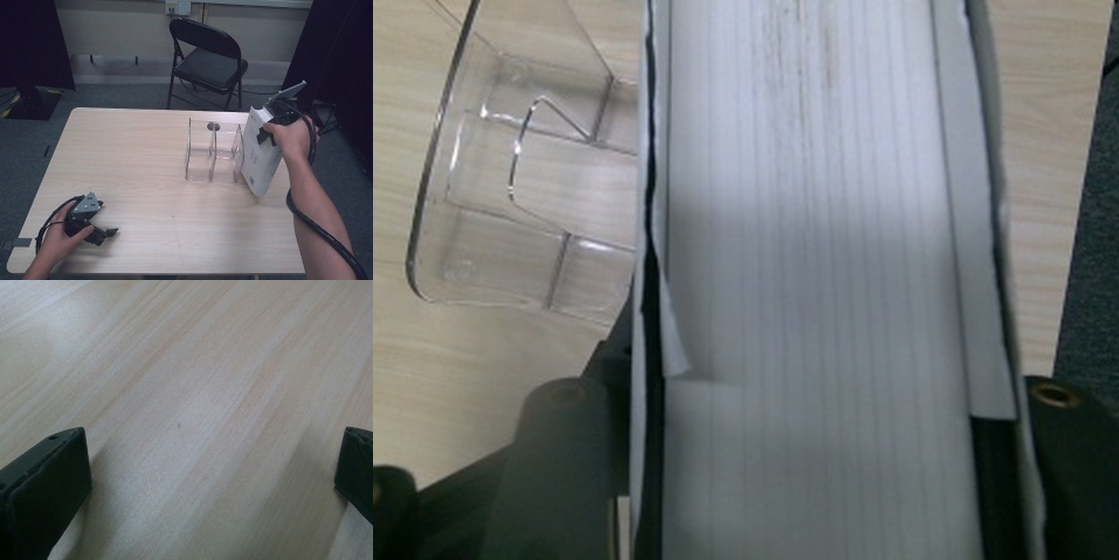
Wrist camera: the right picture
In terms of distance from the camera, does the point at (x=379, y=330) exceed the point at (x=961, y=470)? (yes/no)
Yes
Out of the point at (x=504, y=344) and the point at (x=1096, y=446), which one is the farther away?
The point at (x=504, y=344)
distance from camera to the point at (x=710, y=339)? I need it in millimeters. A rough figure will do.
~70 millimeters
